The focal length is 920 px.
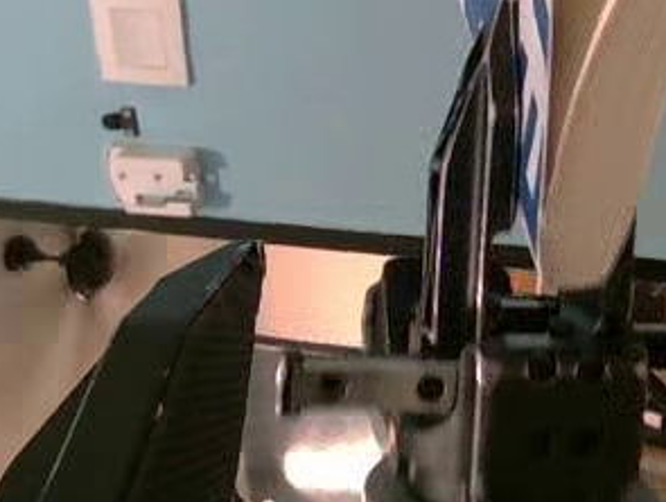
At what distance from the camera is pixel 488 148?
0.556ft

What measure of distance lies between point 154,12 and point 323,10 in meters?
0.146

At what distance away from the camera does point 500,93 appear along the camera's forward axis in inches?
6.61

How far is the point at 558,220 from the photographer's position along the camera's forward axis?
14.5cm

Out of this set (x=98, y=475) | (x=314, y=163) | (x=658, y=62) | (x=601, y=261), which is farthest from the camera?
(x=314, y=163)

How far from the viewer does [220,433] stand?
9.4 cm

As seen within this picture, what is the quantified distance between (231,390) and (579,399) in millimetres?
85

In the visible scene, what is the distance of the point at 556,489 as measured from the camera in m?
0.170

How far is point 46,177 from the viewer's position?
0.883 meters

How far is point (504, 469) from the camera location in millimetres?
167

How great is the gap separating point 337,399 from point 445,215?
0.040 m

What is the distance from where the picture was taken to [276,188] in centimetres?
81.8

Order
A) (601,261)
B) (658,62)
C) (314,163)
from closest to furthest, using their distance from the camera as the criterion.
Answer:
(658,62)
(601,261)
(314,163)

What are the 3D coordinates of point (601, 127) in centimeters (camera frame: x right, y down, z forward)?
(3.9, -1.8, 12.9)

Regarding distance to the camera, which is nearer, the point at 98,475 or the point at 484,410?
the point at 98,475

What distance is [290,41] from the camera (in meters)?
0.754

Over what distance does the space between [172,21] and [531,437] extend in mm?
669

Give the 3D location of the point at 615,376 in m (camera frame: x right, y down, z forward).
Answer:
(0.051, 0.023, 0.163)

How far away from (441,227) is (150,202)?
69.7 cm

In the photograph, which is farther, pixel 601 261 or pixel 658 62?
pixel 601 261

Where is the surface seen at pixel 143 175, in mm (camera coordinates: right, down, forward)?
(-164, -68, 840)

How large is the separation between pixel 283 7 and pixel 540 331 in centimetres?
61.4

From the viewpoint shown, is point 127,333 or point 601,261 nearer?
point 127,333
